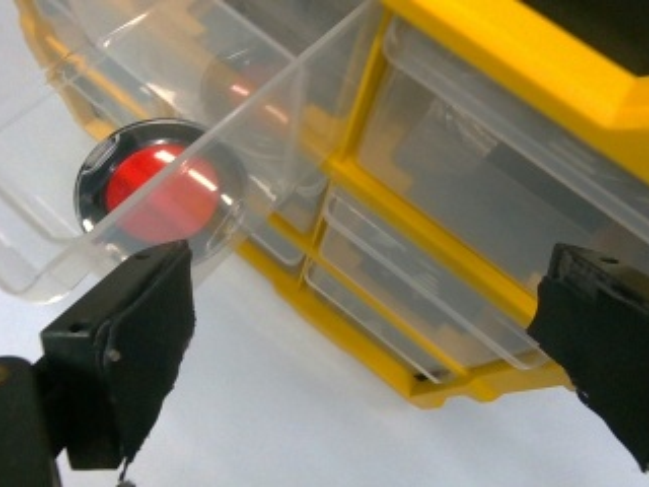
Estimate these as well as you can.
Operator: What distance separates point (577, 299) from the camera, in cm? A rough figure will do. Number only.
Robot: 9
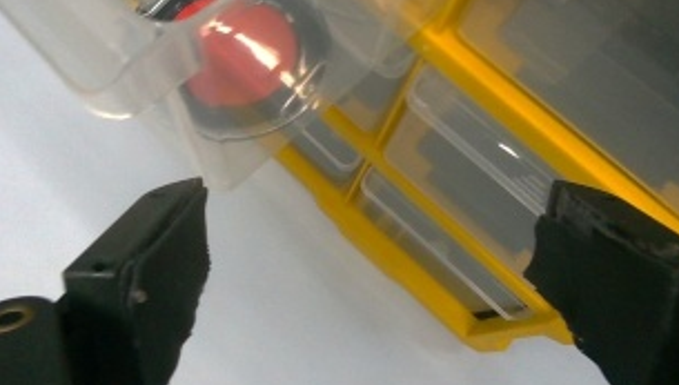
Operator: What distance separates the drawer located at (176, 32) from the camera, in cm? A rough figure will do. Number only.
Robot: 7
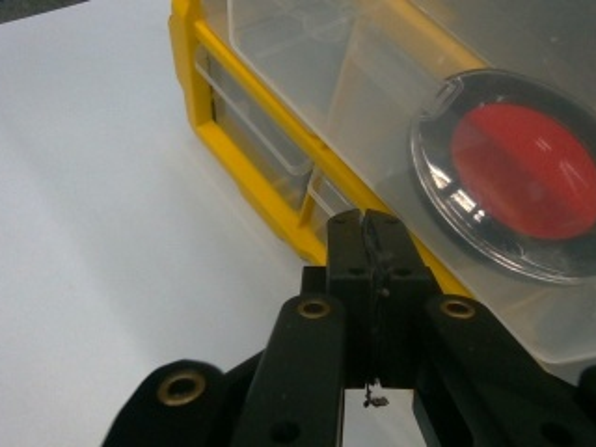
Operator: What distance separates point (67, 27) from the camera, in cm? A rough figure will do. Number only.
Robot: 40
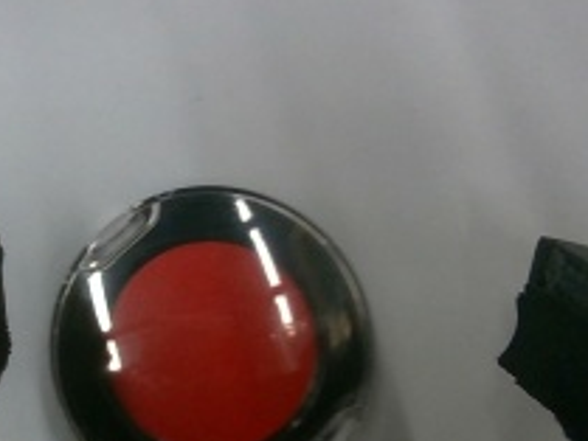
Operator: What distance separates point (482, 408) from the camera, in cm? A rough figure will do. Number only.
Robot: 13
